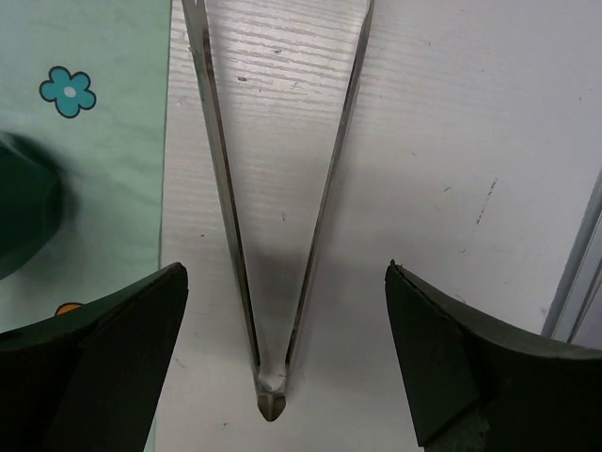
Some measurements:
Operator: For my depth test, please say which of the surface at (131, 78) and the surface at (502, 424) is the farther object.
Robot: surface at (131, 78)
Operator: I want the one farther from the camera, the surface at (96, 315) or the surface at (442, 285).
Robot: surface at (442, 285)
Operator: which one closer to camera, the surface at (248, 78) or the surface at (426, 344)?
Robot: surface at (426, 344)
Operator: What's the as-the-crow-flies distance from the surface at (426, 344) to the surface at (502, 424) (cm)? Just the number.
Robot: 3.6
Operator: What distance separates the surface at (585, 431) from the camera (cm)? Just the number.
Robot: 5.1
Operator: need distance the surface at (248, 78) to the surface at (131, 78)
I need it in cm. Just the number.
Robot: 6.0
